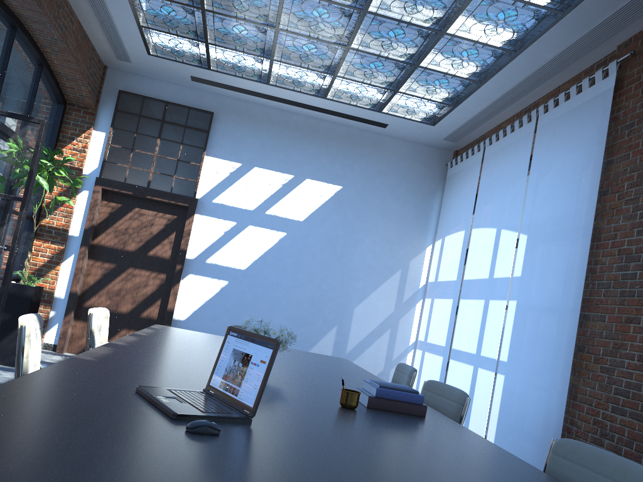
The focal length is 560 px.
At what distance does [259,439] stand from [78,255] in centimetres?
670

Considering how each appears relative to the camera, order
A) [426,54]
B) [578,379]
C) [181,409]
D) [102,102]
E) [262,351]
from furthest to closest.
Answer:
[102,102], [426,54], [578,379], [262,351], [181,409]

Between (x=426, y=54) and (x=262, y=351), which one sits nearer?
(x=262, y=351)

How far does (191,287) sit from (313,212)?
205cm

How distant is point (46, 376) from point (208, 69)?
239 inches

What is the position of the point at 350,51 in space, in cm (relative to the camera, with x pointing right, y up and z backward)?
(31, 229, -601)

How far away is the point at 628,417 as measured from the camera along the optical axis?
389 cm

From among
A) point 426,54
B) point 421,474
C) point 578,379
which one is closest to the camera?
point 421,474

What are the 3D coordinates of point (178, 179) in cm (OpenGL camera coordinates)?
(-201, 119, -785)

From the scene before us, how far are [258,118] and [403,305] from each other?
137 inches

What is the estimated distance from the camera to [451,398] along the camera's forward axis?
3.22 m

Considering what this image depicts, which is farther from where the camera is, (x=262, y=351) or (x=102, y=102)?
(x=102, y=102)

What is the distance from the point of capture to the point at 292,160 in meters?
8.16

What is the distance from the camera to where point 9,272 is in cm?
500

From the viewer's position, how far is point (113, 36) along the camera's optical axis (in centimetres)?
673

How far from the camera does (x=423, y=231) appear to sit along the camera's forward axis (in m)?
8.42

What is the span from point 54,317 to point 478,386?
18.3 ft

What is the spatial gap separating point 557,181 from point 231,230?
14.6ft

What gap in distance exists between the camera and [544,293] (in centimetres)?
511

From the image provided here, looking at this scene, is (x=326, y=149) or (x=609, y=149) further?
(x=326, y=149)

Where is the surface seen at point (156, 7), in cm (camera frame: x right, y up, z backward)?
(-173, 269, -585)

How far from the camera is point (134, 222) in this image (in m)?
7.81

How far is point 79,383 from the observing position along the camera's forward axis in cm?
193
